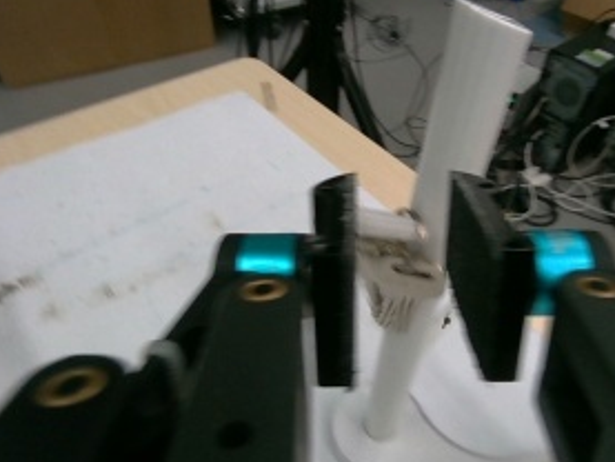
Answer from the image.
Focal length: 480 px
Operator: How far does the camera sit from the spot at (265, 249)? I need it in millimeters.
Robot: Around 91 mm.
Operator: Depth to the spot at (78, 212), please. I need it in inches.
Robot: I'd estimate 17.0 in.
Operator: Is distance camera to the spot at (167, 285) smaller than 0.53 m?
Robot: Yes.
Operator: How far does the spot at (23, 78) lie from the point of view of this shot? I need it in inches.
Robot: That's 69.8 in.
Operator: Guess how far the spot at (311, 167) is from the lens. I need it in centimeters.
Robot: Around 47.2 cm.
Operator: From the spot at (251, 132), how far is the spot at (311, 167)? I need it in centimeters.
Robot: That's roughly 8.4 cm.
